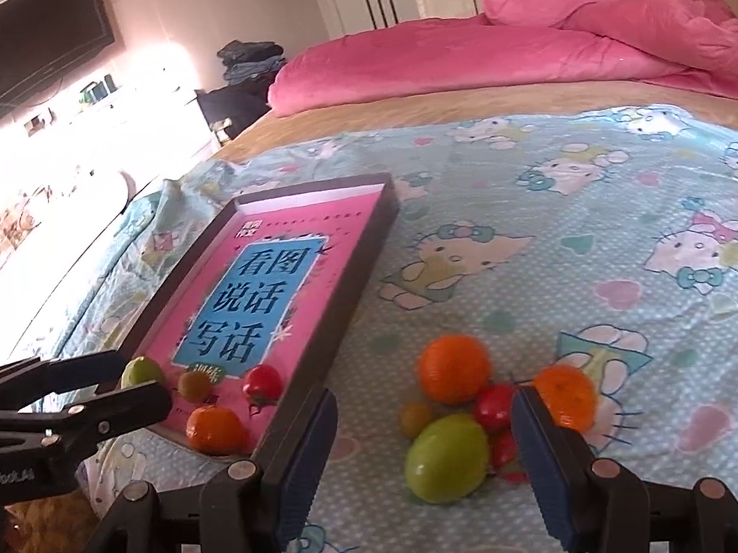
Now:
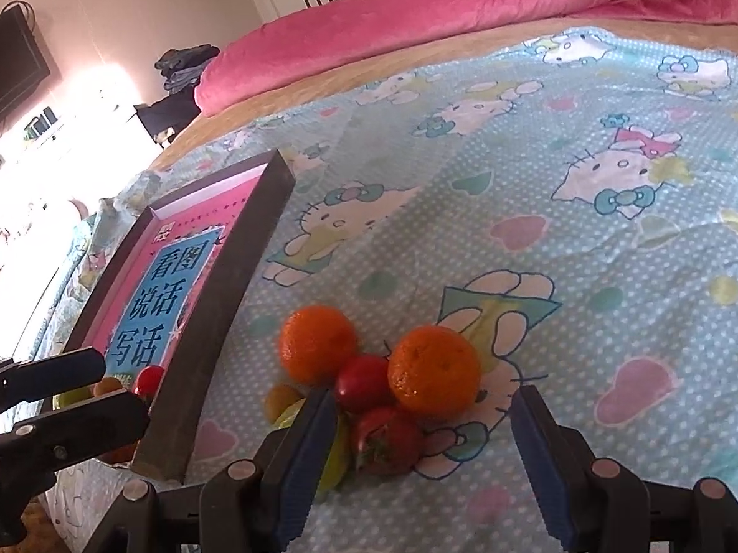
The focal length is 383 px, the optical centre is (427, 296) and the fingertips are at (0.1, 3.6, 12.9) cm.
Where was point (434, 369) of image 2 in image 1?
[573, 401]
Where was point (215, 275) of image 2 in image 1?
[339, 288]
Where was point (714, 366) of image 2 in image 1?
out of view
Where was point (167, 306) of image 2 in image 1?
[266, 306]
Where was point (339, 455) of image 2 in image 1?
[482, 467]
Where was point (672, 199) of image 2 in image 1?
[735, 282]
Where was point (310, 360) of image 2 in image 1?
[454, 383]
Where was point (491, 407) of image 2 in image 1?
[599, 433]
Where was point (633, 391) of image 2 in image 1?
[703, 429]
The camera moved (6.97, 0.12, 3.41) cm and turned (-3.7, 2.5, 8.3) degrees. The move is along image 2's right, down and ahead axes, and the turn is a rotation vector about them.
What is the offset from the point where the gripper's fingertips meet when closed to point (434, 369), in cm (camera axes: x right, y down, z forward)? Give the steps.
In image 1: (573, 401)
Lens distortion: too large to triangulate
Depth ≈ 15.5 cm
Right of the camera = (x − centre x) × depth / focal length = (434 − 427) × 15.5 / 383 = 0.3 cm
Down from the camera = (y − centre y) × depth / focal length = (369 − 296) × 15.5 / 383 = 3.0 cm
Offset = (right, down, depth) − fingertips = (0.3, 3.0, 15.5) − (0.1, 3.6, 12.9) = (0.2, -0.6, 2.6) cm
Would the fingertips close on that exact spot? no
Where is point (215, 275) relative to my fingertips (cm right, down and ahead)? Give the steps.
In image 1: (339, 288)
Lens distortion: too large to triangulate
Depth ≈ 23.5 cm
Right of the camera ≈ -14.6 cm
Down from the camera ≈ -1.4 cm
Offset = (right, down, depth) − fingertips = (-14.6, -1.4, 23.5) − (0.1, 3.6, 12.9) = (-14.7, -5.0, 10.6) cm
Would the fingertips close on that exact spot? no
